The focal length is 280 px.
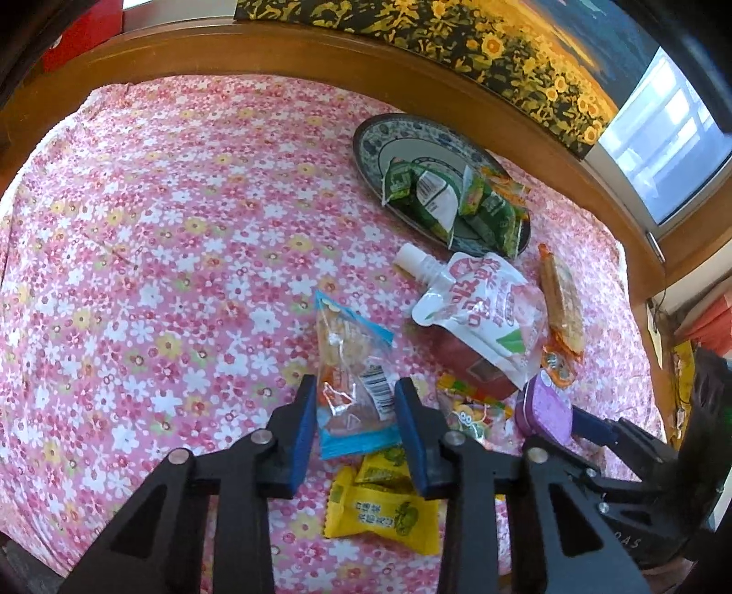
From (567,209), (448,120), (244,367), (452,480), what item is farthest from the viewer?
(567,209)

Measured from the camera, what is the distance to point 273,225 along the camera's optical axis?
0.487 ft

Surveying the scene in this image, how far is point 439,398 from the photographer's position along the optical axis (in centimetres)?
13.4

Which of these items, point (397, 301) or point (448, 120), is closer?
point (397, 301)

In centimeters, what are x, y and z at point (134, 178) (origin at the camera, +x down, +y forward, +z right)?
(-9.0, 12.9, -14.8)

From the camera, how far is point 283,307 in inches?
5.16

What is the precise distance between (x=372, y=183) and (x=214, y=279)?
4.74 inches

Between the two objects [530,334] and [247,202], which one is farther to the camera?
[247,202]

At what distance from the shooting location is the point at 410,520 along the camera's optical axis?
0.081m

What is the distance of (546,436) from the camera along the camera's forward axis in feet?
0.438

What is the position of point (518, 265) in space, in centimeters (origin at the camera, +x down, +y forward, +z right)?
(-4.0, 21.2, 14.3)

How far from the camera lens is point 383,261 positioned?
0.161 m

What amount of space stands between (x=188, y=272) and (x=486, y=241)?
20.4 cm

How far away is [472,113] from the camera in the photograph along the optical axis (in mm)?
223

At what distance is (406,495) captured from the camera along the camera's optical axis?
8.8 cm

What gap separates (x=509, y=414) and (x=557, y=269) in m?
0.136

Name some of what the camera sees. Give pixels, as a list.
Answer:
- sunflower painting (503, 46)
- wooden-rimmed table (283, 46)
- clear blue-edged packet (352, 366)

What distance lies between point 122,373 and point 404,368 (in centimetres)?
13.6
